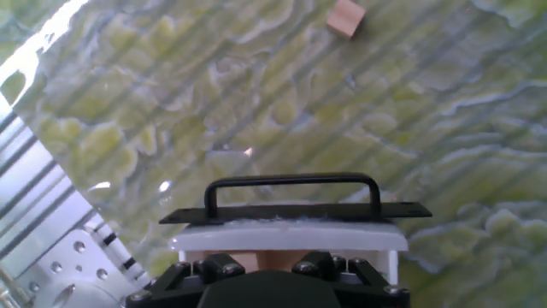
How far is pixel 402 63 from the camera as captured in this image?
43.3 cm

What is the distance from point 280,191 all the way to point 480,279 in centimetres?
24.9

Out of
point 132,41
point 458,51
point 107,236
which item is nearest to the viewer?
point 458,51

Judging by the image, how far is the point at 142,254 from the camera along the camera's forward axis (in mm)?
495

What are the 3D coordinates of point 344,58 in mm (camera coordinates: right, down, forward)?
(78, -105, 440)

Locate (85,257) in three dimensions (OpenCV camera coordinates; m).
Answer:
(-0.248, 0.138, 0.503)

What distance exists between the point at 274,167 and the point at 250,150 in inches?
1.39

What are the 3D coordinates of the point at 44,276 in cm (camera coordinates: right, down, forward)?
(-30.7, 16.7, 51.4)

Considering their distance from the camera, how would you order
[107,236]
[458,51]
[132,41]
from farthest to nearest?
[107,236], [132,41], [458,51]

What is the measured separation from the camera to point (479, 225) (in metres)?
0.44

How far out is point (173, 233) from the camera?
0.49 meters

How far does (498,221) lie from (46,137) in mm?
553

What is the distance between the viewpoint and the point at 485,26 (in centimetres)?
41.9

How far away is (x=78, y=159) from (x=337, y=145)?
0.33 metres

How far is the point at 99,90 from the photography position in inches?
18.83

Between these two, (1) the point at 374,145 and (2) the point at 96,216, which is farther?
(2) the point at 96,216

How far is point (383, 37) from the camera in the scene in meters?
0.43

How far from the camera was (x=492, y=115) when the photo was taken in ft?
1.40

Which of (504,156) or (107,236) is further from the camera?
(107,236)

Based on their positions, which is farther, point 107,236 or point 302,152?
point 107,236

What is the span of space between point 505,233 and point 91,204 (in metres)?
0.50

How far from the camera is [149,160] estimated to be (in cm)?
48.0

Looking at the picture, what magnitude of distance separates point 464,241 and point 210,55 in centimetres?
36.4
